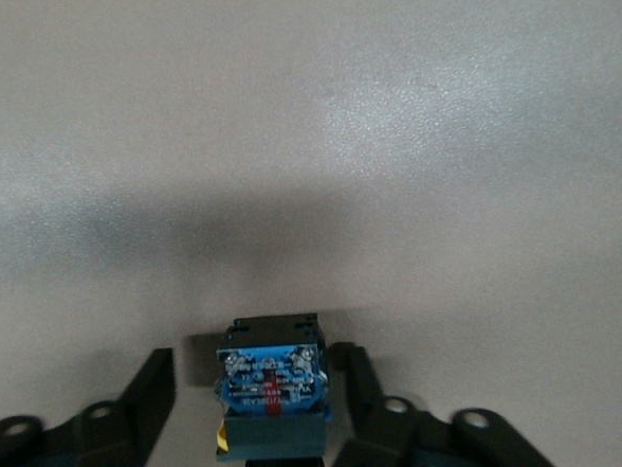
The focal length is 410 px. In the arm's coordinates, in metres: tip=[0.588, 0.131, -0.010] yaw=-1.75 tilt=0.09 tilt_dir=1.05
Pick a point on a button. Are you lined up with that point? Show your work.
Button: at (267, 393)
Spot straight below the gripper: (258, 363)
Offset right in the picture ≈ 0.007 m
Offset up in the picture ≈ 0.004 m
Picture right, in the arm's axes = (cos(yaw), sin(yaw)) = (cos(-1.75), sin(-1.75)) = (-0.178, -0.984)
Picture up, in the arm's axes = (-sin(yaw), cos(yaw)) = (0.984, -0.178)
Move = offset right · picture right + offset up · picture up = 0.007 · (-0.178, -0.984) + 0.004 · (0.984, -0.178) = (0.003, -0.008) m
Goal = tip + move = (0.588, 0.131) + (0.003, -0.008) = (0.591, 0.123) m
Length of the move = √(0.003² + (-0.008)²) = 0.009 m
Lined up (within 0.02 m)? 0.009 < 0.02, so yes
